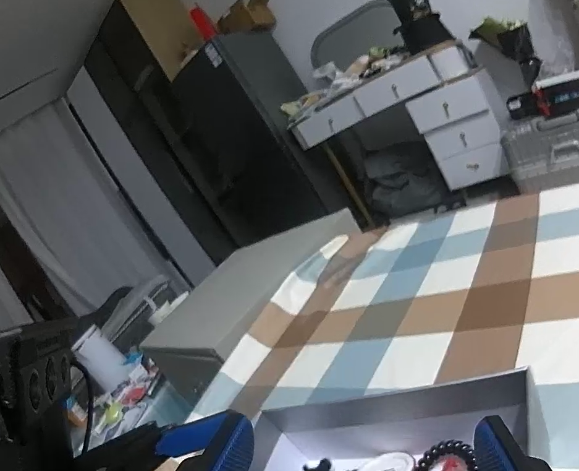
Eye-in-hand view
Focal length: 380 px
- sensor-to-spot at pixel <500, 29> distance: 1.3 m
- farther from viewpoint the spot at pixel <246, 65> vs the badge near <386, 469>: The spot at pixel <246, 65>
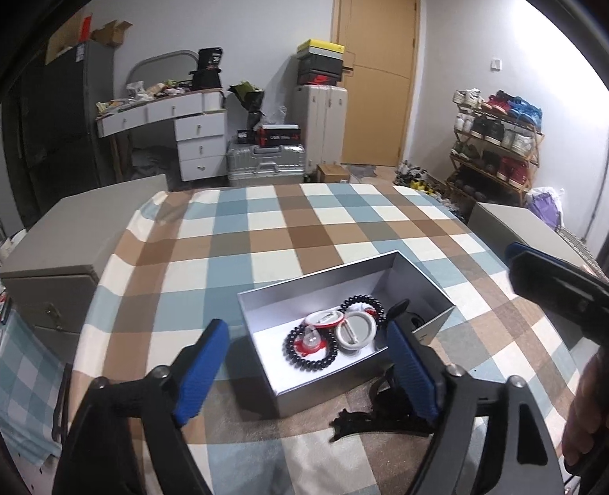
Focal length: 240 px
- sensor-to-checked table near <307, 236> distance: 0.4 m
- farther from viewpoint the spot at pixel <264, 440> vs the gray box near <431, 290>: The gray box near <431, 290>
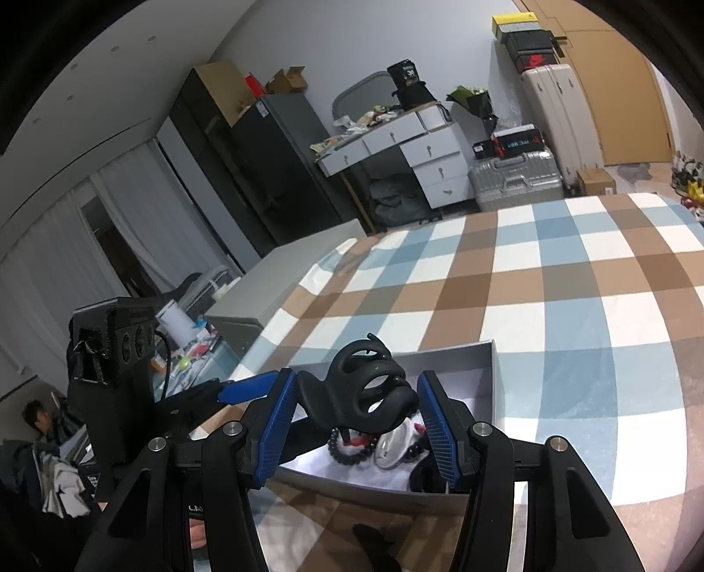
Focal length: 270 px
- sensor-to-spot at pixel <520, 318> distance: 0.2 m
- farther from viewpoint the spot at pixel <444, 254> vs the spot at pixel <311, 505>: The spot at pixel <444, 254>
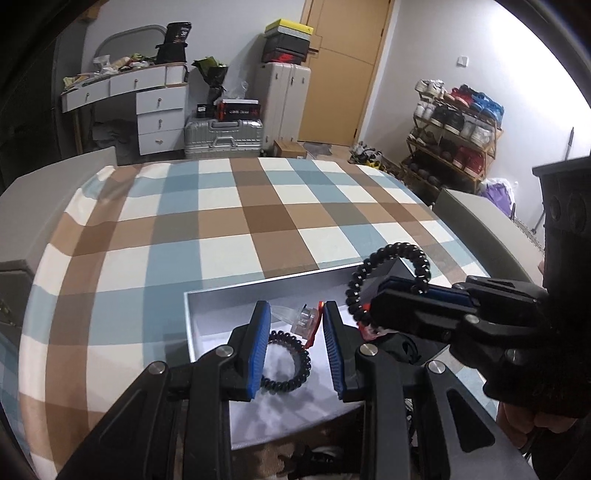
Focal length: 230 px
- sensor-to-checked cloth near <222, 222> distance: 0.3 m
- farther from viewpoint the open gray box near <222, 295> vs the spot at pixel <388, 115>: The spot at pixel <388, 115>
